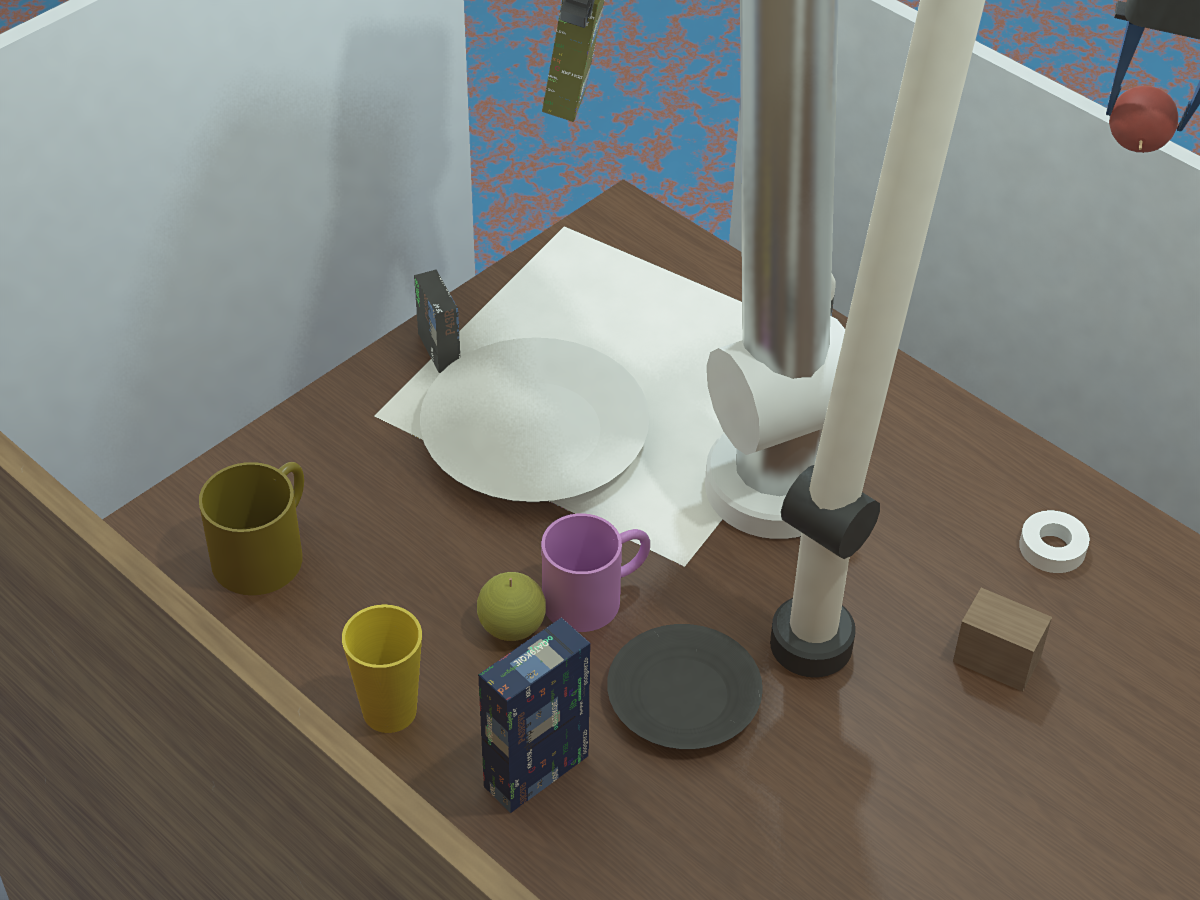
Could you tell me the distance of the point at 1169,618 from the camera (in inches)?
77.41

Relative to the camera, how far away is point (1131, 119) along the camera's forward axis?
1885mm

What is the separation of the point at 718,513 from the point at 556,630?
1.174 feet

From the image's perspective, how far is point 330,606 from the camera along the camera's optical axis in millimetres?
1963

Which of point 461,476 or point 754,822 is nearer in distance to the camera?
point 754,822

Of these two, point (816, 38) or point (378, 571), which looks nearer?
point (816, 38)

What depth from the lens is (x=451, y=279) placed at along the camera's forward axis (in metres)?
2.763

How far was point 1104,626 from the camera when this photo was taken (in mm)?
1958

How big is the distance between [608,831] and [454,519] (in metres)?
0.396

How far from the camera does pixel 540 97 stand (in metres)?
4.006

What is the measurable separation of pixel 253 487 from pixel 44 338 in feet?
1.355

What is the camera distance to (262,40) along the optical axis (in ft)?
7.405

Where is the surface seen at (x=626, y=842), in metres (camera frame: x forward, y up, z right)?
(1.785, -0.344, 0.023)

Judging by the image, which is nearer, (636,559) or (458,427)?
(636,559)

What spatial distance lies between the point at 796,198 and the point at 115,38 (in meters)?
0.769

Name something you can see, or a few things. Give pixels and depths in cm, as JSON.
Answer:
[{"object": "plate", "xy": [684, 686], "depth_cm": 189.7}]

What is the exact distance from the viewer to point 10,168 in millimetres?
2085

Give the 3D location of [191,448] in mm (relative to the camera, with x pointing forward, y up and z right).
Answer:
(2540, 2, -510)
